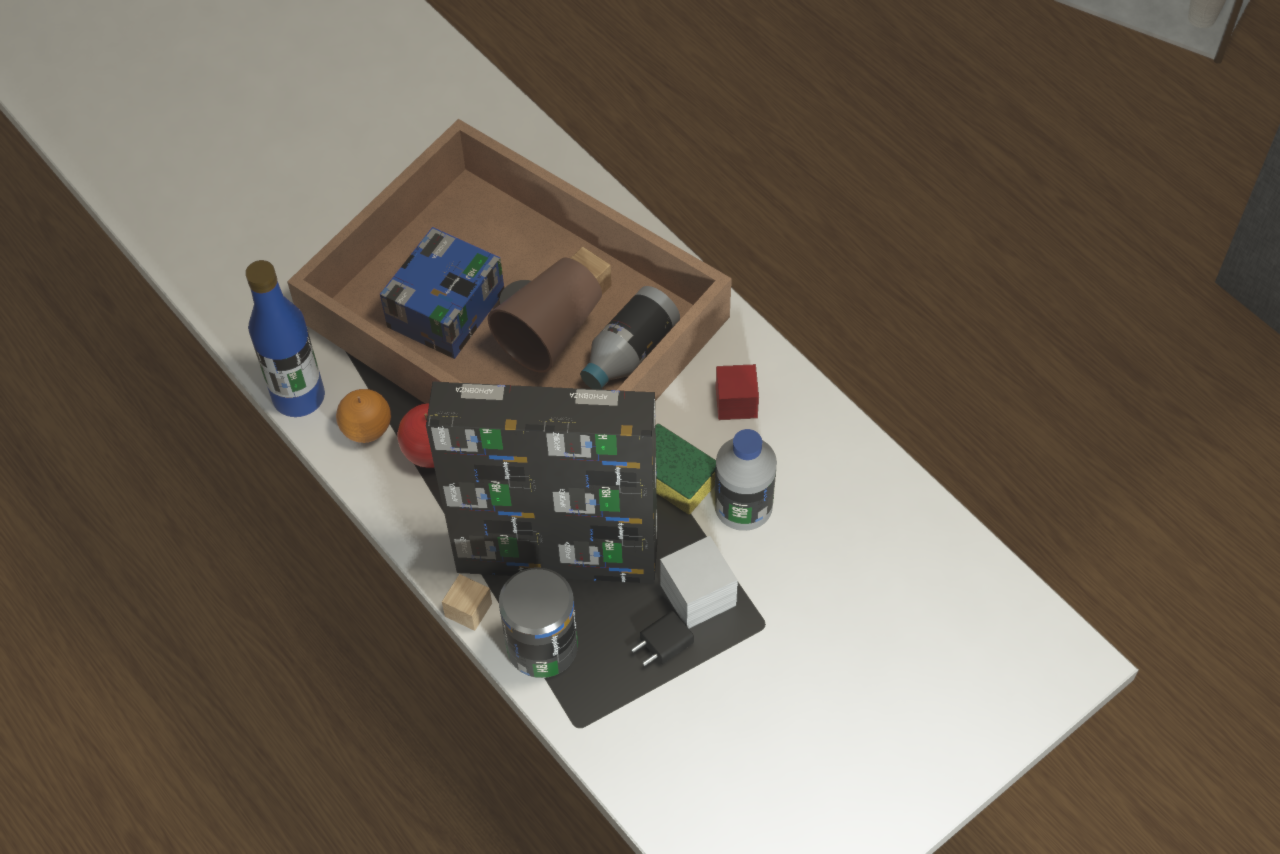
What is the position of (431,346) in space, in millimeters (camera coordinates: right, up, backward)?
(-238, 92, -2125)

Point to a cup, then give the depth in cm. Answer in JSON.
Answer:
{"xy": [545, 314], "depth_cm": 202.0}

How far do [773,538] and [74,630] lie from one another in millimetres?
1357

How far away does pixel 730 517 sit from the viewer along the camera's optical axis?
1985mm

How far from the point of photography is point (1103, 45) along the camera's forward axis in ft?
11.449

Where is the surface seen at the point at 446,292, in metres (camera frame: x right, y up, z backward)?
(-0.217, 0.151, -2.089)

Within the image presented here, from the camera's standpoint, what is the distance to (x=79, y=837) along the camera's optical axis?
2.696 m

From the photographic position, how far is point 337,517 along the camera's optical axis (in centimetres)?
297.3

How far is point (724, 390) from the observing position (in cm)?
204.5

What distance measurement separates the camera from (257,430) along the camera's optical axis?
3.063 m

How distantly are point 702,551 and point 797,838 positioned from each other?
306 mm

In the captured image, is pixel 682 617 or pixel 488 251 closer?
pixel 682 617

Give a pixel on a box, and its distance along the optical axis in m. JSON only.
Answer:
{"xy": [442, 292], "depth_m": 2.089}

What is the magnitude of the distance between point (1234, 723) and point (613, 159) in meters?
1.441

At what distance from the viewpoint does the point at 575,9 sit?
11.680ft

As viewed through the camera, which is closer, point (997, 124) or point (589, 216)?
point (589, 216)

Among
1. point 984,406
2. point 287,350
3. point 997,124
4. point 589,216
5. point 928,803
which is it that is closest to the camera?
point 928,803

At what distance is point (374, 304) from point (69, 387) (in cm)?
115.2

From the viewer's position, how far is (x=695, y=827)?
1825mm
